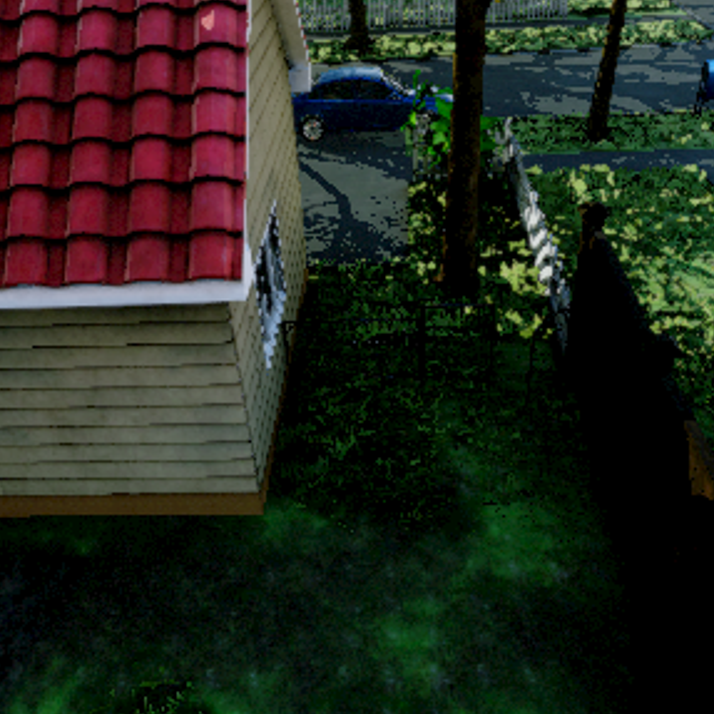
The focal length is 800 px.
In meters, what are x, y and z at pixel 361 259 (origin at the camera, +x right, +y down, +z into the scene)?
(0.05, -1.67, 14.27)

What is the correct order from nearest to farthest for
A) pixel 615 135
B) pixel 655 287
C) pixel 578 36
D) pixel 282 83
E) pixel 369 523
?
pixel 369 523
pixel 282 83
pixel 655 287
pixel 615 135
pixel 578 36

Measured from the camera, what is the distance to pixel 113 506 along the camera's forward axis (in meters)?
9.13

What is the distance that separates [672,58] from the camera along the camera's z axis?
83.4ft

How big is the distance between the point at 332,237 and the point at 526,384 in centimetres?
583

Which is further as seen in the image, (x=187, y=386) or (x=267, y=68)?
(x=267, y=68)

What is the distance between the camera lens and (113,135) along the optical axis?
7.24 meters

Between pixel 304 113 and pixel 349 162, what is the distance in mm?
2265

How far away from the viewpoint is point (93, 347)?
792 centimetres

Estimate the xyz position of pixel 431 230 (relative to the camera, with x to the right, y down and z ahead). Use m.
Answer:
(1.37, -2.33, 15.27)

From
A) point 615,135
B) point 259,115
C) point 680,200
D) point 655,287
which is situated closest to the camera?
point 259,115

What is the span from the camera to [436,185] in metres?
17.4

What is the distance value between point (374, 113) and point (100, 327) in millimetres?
14047

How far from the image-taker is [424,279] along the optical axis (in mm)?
13846

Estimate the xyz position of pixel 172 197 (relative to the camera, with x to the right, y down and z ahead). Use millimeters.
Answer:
(-1635, -1376, 7089)

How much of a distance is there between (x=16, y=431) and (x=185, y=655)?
3110 mm

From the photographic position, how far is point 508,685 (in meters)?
6.96

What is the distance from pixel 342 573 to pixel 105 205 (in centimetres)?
431

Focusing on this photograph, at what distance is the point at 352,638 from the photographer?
24.7ft

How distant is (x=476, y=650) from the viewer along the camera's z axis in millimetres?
7285

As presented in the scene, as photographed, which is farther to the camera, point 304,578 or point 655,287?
point 655,287

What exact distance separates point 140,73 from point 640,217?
11.0 metres

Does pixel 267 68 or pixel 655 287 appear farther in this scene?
pixel 655 287
